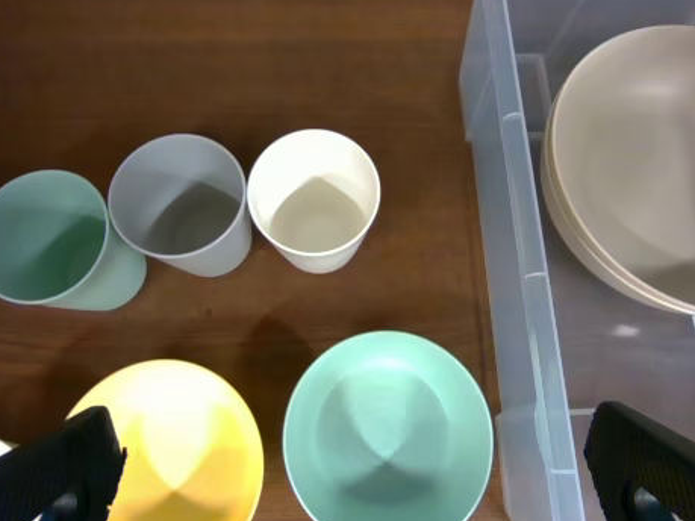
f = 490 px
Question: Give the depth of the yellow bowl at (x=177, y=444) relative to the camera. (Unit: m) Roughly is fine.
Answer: The yellow bowl at (x=177, y=444) lies at roughly 0.32 m from the camera.

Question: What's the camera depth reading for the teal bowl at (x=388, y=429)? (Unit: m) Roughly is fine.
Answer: Measured from the camera, the teal bowl at (x=388, y=429) is 0.32 m away.

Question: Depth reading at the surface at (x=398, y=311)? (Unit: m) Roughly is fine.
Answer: The camera depth at the surface at (x=398, y=311) is 0.35 m.

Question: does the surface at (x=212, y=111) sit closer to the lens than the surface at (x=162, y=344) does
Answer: no

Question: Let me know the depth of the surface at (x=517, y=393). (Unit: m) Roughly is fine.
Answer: Along the camera's viewing axis, the surface at (x=517, y=393) is 0.29 m out.

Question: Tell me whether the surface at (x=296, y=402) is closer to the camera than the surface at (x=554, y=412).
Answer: no

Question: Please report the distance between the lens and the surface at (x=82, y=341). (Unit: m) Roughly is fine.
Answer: Measured from the camera, the surface at (x=82, y=341) is 0.34 m away.

